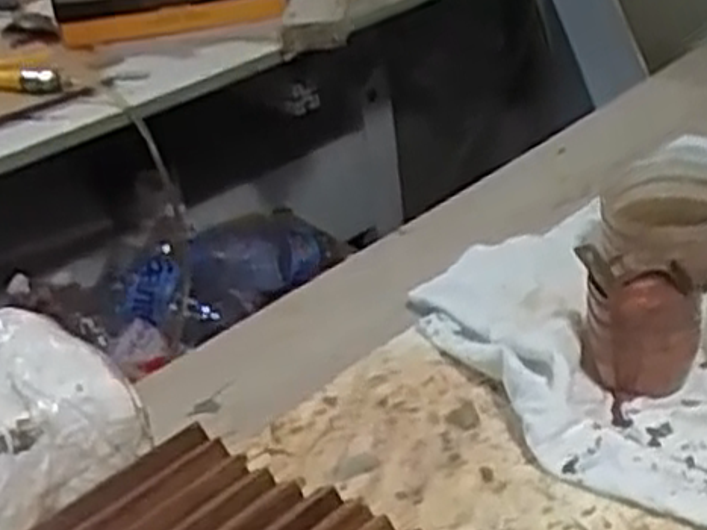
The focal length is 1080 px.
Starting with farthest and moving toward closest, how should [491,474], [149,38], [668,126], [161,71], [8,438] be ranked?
[149,38] > [161,71] > [668,126] > [491,474] > [8,438]

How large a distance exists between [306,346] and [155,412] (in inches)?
4.37

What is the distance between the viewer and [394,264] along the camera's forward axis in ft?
2.979

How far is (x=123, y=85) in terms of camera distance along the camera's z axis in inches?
57.55

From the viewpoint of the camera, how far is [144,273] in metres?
1.732

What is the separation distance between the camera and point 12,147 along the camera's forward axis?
1345mm

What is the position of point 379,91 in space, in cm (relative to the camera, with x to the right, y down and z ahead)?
(5.1, -34.5, 215.0)

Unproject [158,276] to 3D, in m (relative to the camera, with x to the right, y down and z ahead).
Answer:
(-0.306, 0.018, 1.728)

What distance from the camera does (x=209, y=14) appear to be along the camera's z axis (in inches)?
63.29

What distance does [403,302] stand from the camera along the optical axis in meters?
0.797

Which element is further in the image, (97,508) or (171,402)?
(171,402)

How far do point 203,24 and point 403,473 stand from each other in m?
1.133

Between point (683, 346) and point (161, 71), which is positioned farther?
point (161, 71)

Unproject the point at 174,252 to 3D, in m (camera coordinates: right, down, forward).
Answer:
(-0.323, -0.024, 1.988)

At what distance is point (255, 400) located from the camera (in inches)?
29.79

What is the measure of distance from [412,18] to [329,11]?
1.285ft

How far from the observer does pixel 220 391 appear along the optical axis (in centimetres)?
74.9

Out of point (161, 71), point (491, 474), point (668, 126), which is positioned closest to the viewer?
point (491, 474)

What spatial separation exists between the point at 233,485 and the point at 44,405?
10.9cm

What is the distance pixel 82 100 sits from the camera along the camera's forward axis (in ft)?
4.626

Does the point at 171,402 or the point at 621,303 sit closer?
the point at 621,303

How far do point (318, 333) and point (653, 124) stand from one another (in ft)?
1.447

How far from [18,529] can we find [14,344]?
108 mm
